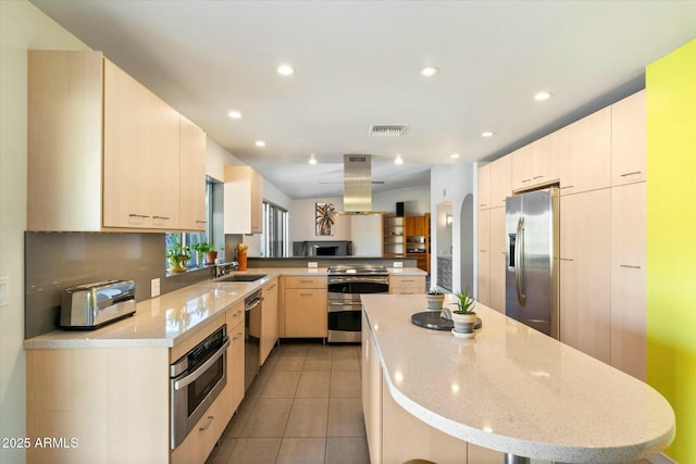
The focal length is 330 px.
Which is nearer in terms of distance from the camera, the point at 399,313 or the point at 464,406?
the point at 464,406

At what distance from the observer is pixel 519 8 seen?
1546 millimetres

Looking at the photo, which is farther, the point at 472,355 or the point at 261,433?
the point at 261,433

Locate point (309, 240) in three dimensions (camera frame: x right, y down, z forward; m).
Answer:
(-1.25, 0.28, 10.72)

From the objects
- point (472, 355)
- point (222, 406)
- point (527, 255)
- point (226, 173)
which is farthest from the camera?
point (226, 173)

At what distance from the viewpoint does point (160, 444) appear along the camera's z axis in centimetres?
146

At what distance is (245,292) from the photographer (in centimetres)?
267

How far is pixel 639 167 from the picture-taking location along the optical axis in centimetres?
212

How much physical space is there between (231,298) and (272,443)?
3.32 ft

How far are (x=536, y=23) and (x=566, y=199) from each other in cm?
165

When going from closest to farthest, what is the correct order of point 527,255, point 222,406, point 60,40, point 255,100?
point 60,40 → point 222,406 → point 255,100 → point 527,255

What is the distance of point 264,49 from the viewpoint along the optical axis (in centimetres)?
189

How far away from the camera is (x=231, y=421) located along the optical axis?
2.42m

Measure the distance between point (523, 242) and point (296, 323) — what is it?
109 inches

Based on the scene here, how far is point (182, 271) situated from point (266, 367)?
1.35 meters

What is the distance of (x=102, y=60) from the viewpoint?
4.90 ft

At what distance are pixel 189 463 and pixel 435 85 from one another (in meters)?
2.70

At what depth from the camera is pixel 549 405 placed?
35.5 inches

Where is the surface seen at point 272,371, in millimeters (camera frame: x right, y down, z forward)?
(-767, 1413, 3361)

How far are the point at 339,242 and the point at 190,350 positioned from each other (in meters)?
9.13

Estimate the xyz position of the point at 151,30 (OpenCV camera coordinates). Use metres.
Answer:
(-1.01, -1.04, 1.71)

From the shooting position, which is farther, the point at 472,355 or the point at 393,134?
the point at 393,134

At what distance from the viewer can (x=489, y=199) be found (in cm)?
420
